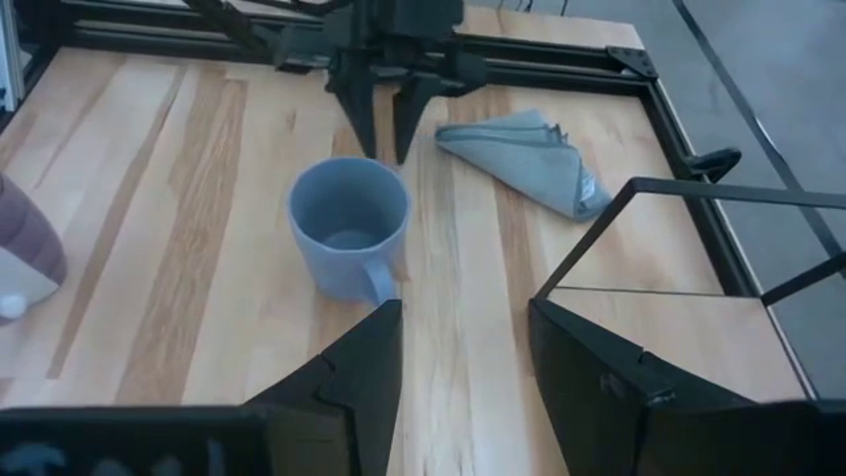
Prompt: From the wrist camera view, how far is the thin dark bar near (791, 290) from the fingertips? Answer in a sentence.
Response: Measured at the fingertips, my distance to the thin dark bar near (791, 290) is 0.377 m.

Prompt: Tell me which way, left or right, the TCP should go for the blue-grey mug. Answer in a sentence.
Response: To line up with the blue-grey mug, the gripper must shift left.

Prompt: How far ahead along the tool axis is the blue-grey mug from the TCP? Answer in a sentence.
Response: Only counting the approach direction, the blue-grey mug is forward of the fingertip plane by 0.253 m.

Prompt: what's the forward distance to the handle from the fingertips along the gripper's axis
Answer in a sentence.
Response: The gripper's remaining advance to be level with the handle is 0.178 m.

Prompt: Relative to the gripper, how far over to the left or right is the handle? Answer in a sentence.
Response: I need to move sideways to line up with the handle, and the move is 0.045 m to the left.

